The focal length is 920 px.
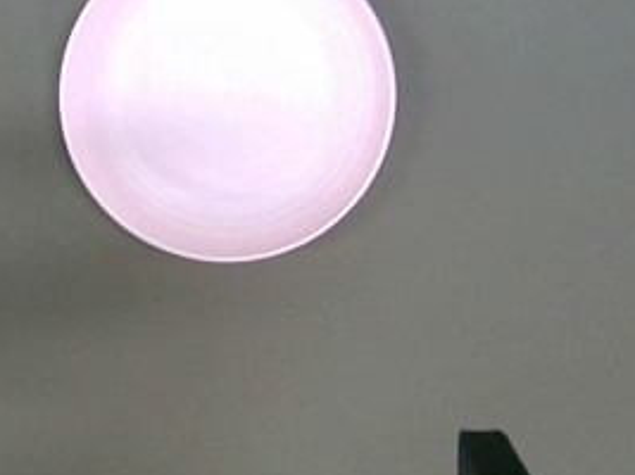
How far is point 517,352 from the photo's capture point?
616 millimetres

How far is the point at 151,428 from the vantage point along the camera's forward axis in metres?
0.611

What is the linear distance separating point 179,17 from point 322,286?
0.625 ft

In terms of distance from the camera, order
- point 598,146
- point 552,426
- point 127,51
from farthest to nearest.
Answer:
point 552,426 > point 598,146 > point 127,51

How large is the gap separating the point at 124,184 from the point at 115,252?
4.9 cm

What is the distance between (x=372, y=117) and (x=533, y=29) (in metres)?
0.114

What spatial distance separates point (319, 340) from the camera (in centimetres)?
60.3

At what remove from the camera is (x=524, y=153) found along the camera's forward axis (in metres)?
0.580

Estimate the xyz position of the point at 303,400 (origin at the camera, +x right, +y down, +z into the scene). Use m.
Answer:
(-0.010, 0.103, 0.613)

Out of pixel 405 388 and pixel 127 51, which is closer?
pixel 127 51

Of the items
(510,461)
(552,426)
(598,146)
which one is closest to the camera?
(510,461)

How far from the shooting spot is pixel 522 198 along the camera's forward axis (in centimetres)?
58.8

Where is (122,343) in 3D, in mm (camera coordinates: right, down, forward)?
(-125, 67, 593)

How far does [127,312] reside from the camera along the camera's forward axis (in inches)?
23.13

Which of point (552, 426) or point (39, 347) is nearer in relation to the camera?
point (39, 347)

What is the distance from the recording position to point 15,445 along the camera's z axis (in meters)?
0.607

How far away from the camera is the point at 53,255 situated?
57.3cm

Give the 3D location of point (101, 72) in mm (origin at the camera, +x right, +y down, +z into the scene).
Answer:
(-129, -98, 534)

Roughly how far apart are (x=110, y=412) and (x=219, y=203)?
0.158 metres

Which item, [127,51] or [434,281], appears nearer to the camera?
[127,51]

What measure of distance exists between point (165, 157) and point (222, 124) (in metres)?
0.041

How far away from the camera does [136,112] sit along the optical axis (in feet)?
1.798

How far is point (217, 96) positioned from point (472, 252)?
0.618ft
